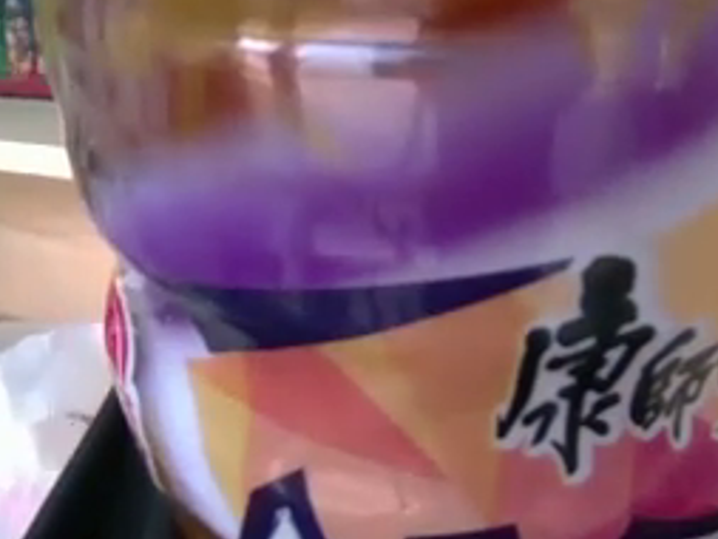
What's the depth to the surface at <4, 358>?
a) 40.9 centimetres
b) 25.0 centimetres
a)
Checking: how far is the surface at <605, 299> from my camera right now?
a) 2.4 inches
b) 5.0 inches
a)
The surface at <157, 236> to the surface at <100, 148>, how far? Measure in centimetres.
0.8 centimetres.
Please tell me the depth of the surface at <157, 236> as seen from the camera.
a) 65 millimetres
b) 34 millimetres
a)
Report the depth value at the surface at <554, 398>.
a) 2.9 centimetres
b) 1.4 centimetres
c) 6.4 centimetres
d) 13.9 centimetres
c)
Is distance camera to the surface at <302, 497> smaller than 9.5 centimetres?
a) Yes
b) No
a)
